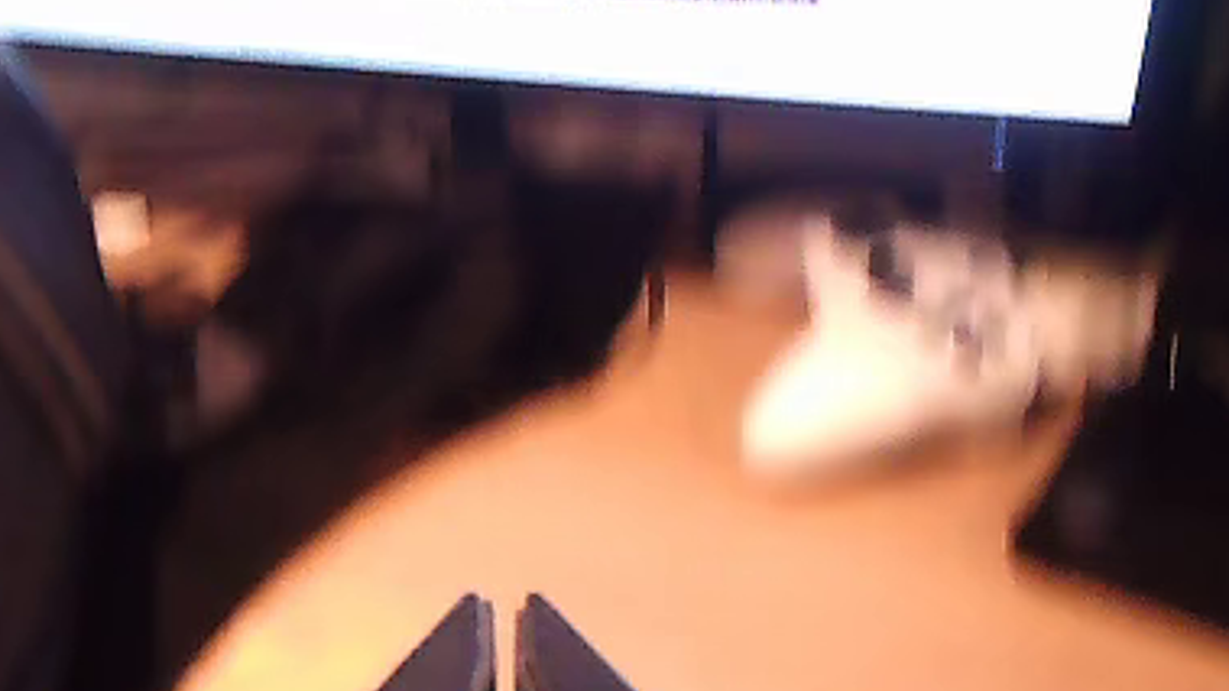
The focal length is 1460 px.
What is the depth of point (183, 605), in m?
0.481
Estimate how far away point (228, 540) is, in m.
0.503
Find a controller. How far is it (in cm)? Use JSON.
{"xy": [935, 339], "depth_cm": 50.9}
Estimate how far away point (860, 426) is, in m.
0.502
